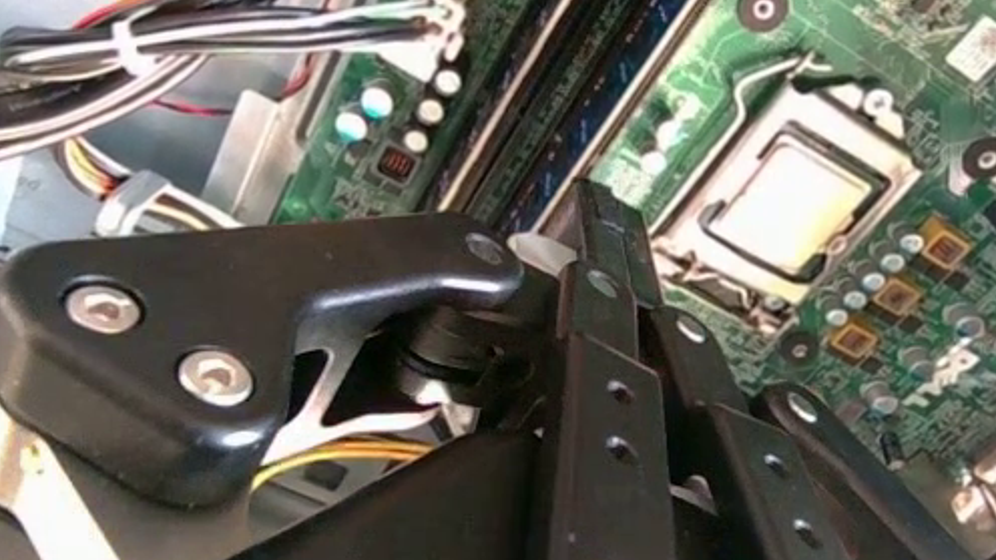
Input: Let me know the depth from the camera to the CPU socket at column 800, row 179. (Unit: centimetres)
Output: 21 centimetres
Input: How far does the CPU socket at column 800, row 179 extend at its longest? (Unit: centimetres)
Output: 7 centimetres
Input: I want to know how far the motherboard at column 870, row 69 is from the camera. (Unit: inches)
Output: 8 inches
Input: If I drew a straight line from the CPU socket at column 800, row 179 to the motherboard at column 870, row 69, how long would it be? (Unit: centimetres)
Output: 3 centimetres
